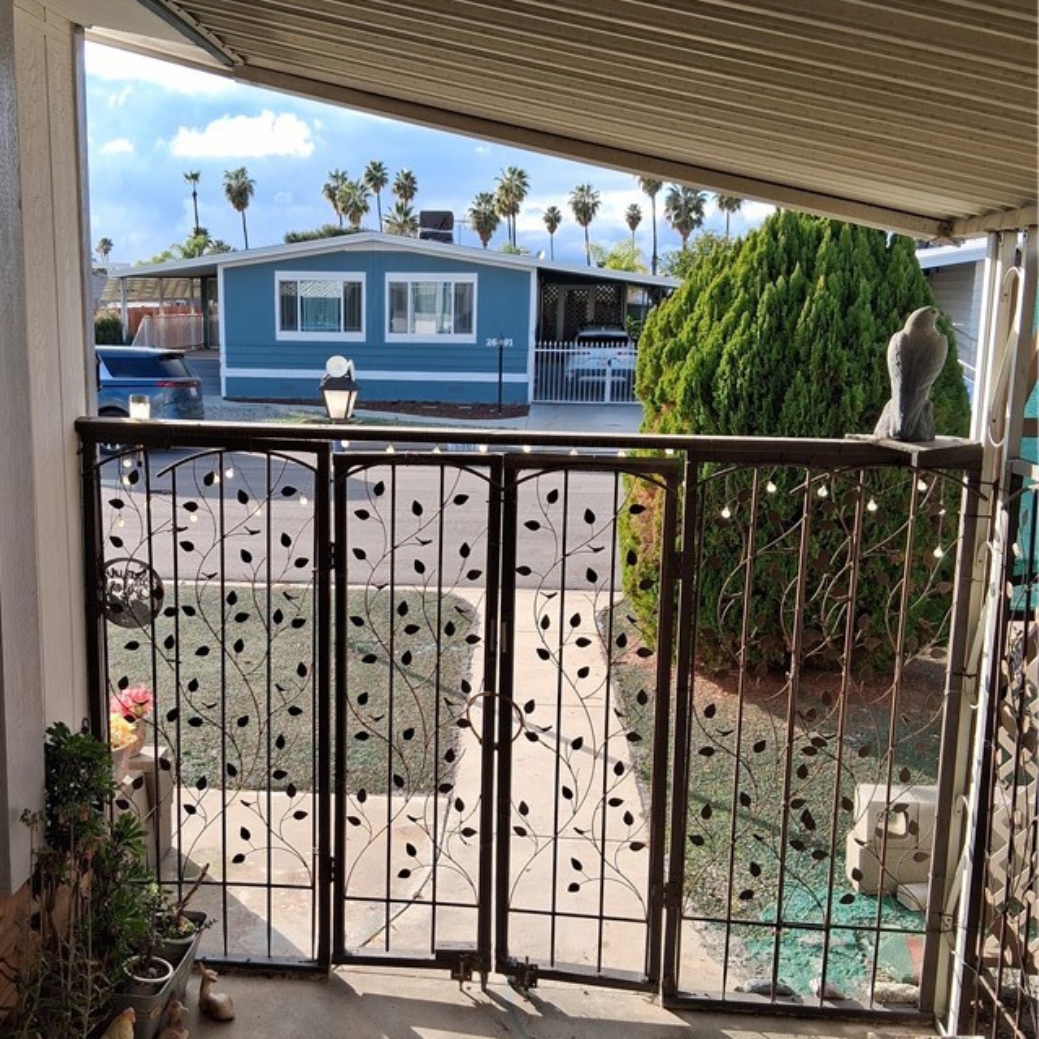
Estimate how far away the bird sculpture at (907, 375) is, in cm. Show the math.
Edges: (923, 307), (902, 443)
True span ≈ 31.7 cm
Span in pixels = sqrt((923 - 902)^2 + (443 - 307)^2) = 138 px
Focal length ≈ 1250 px
Depth = focal length * true span / span in pixels = 1250 * 31.7 / 138 = 287.1 cm
